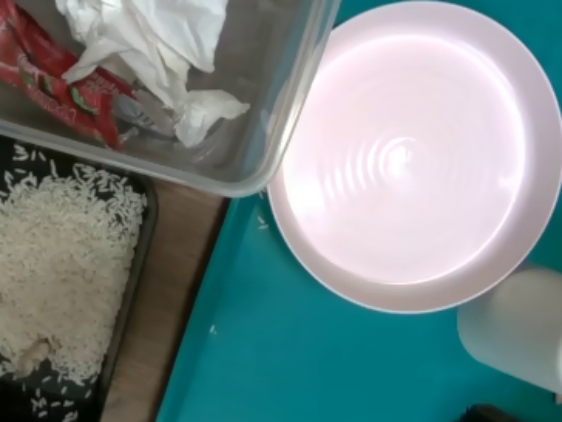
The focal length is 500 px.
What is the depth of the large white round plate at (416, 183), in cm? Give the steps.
True size ≈ 18.9 cm
Opposite edges: (367, 307), (484, 16)
Apparent size = √((484 - 367)² + (307 - 16)²) = 314 px
Depth = focal length · true size / apparent size = 500 · 18.9 / 314 = 30.1 cm
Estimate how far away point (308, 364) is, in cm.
33.4
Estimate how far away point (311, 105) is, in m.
0.31
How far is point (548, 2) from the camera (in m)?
0.32
